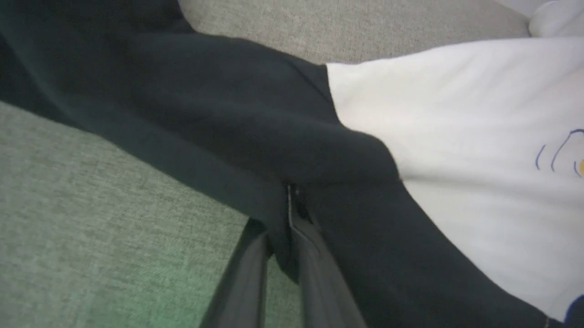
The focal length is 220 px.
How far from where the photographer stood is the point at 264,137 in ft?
0.323

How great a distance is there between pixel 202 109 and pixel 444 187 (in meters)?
0.119

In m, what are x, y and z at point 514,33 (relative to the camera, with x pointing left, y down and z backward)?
(-0.203, -0.114, -0.189)

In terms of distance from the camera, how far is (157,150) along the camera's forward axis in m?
0.093

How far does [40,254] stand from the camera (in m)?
0.079

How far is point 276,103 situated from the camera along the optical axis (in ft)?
0.356

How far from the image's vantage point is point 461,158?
0.361ft

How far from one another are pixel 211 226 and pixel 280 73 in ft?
0.258

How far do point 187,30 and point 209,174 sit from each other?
0.081m

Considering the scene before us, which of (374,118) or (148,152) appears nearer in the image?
(148,152)

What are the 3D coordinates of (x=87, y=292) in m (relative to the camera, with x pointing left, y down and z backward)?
(0.074, 0.049, -0.078)

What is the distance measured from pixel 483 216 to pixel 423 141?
0.047 m

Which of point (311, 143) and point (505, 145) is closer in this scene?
point (311, 143)

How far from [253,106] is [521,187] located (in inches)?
5.78

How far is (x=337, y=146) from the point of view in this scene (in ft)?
0.333

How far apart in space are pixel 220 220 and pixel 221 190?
0.012 metres

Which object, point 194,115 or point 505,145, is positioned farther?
point 505,145

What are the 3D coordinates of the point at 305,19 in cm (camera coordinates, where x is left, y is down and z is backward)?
(-0.9, -8.6, -13.7)

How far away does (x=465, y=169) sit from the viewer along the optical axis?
0.108 m

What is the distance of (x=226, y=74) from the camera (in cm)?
10.8

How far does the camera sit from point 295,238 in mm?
75
